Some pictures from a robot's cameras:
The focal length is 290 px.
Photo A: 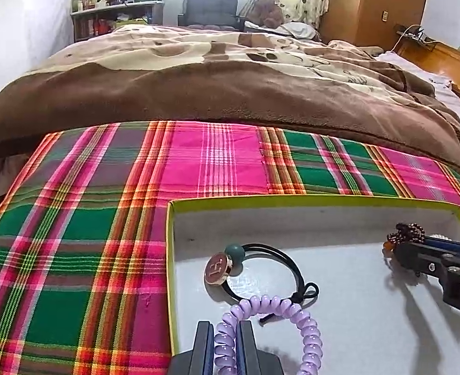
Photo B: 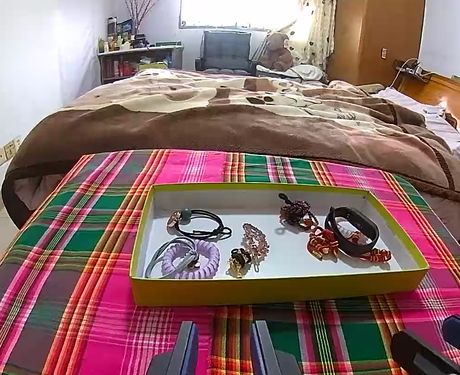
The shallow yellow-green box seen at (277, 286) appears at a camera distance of twenty-one centimetres.
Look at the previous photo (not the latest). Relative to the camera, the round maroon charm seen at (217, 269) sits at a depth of sixteen centimetres.
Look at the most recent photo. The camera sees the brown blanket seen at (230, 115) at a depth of ninety centimetres.
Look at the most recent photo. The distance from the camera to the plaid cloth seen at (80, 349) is seventeen centimetres.
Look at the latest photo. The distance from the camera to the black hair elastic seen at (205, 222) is thirty-one centimetres.
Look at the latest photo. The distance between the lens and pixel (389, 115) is one hundred twenty-six centimetres.
